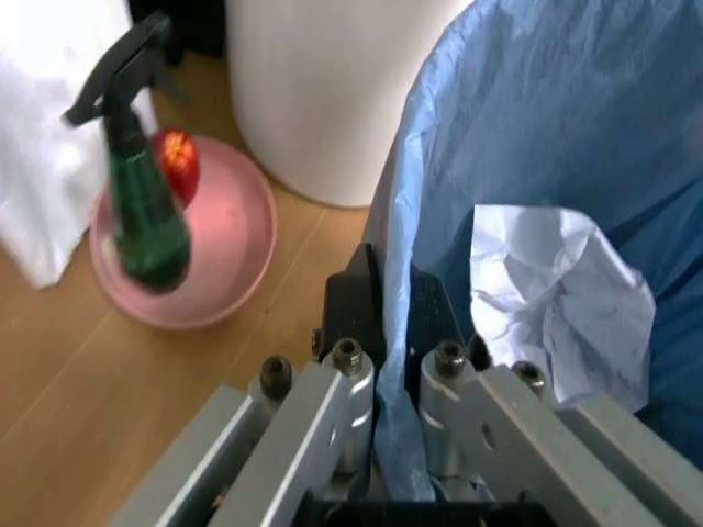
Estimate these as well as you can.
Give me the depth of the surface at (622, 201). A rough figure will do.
193 mm.

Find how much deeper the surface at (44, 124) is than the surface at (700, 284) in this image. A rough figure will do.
140 mm.

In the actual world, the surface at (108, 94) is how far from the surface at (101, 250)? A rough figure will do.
181 mm.

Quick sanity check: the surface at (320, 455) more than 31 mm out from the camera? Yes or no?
Yes.

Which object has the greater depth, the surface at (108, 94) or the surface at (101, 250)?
The surface at (101, 250).

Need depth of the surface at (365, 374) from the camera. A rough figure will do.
90 mm.

